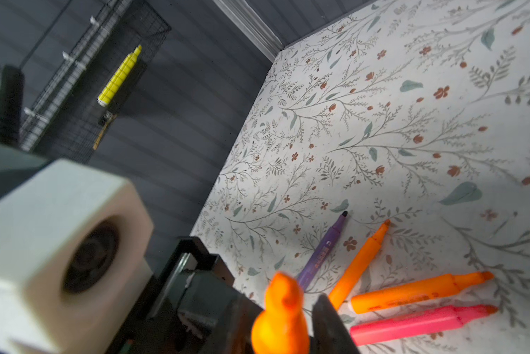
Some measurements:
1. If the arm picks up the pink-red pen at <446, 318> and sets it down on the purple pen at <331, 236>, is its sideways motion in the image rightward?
No
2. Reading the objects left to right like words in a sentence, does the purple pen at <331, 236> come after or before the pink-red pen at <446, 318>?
Before
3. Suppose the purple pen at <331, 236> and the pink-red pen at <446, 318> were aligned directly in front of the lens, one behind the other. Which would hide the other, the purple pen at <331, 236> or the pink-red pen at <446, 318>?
The pink-red pen
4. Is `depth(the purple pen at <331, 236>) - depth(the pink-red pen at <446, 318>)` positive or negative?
Positive
